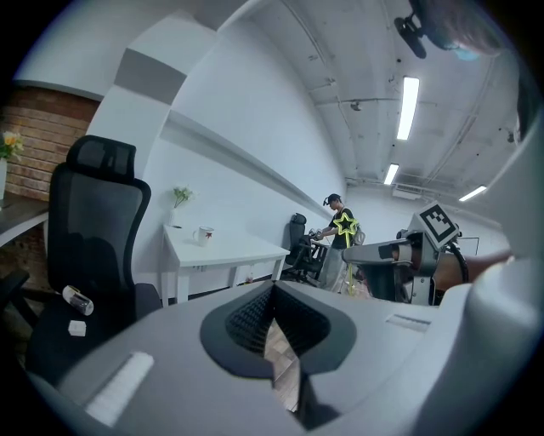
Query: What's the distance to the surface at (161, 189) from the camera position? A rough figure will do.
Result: 72 centimeters or so.
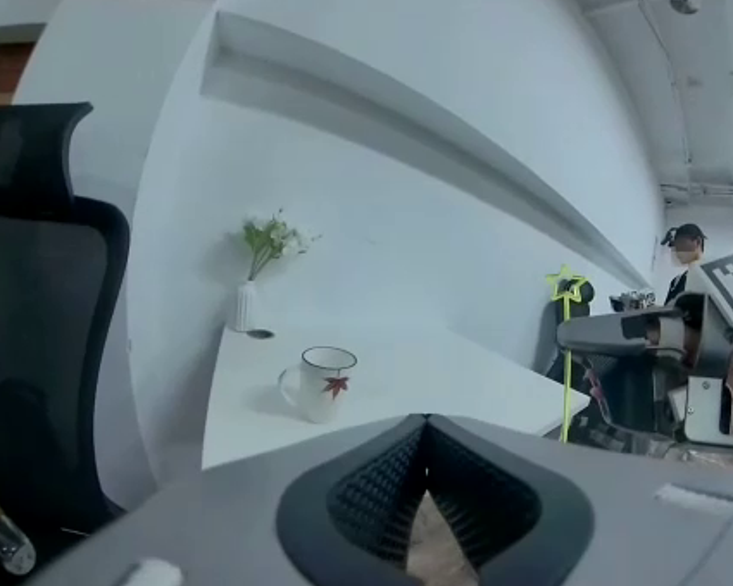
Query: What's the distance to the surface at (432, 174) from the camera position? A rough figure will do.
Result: 87 centimeters or so.
